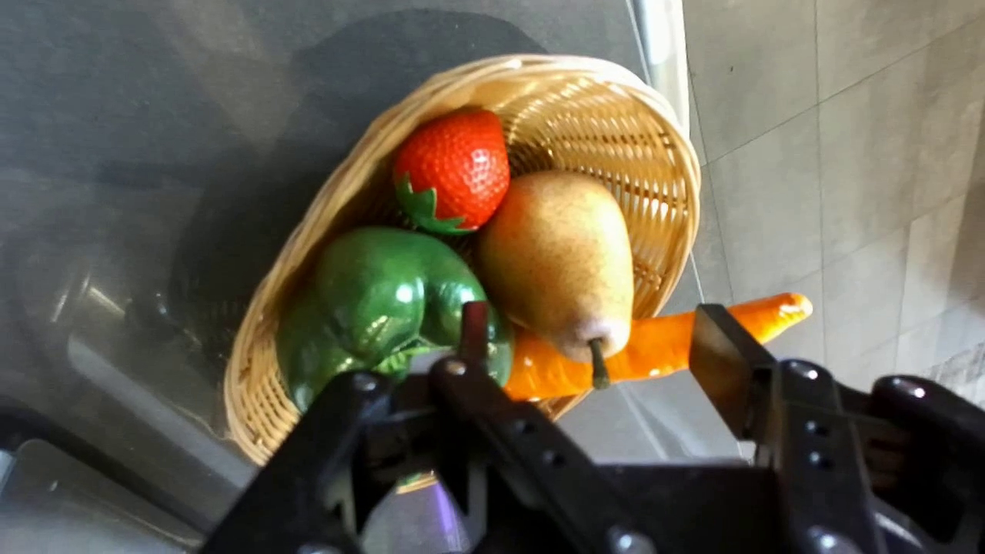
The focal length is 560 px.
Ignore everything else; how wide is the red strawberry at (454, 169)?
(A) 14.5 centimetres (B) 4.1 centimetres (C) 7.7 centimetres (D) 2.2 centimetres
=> B
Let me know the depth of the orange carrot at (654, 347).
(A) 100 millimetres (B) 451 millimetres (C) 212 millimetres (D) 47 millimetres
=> C
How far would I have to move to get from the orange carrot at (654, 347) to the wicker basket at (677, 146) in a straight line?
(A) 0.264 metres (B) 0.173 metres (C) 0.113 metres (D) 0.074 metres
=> D
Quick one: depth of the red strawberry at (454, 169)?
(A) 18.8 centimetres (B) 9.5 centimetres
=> A
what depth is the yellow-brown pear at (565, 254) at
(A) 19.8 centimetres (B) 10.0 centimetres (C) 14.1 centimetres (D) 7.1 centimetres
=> A
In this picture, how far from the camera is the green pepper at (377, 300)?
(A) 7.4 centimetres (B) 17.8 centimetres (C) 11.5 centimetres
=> B
